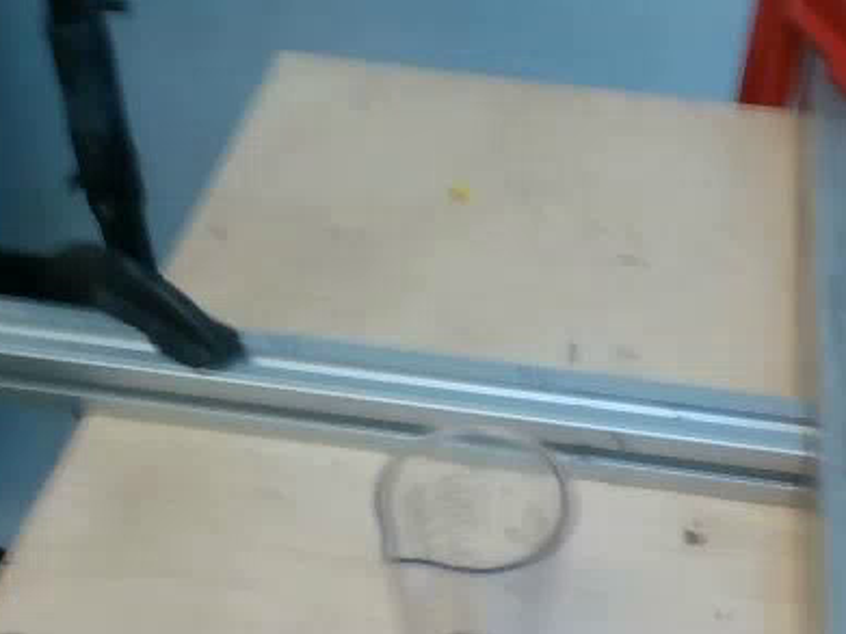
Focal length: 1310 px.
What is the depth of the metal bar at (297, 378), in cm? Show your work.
Physical size ≈ 3.7 cm
Edge pixels: (290, 432), (303, 338)
Apparent size = √((303 − 290)² + (432 − 338)²) = 95 px
Depth = focal length × physical size / apparent size = 1310 × 3.7 / 95 = 51.0 cm
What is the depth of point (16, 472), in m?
1.506
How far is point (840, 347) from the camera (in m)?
0.482
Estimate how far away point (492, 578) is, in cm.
33.1
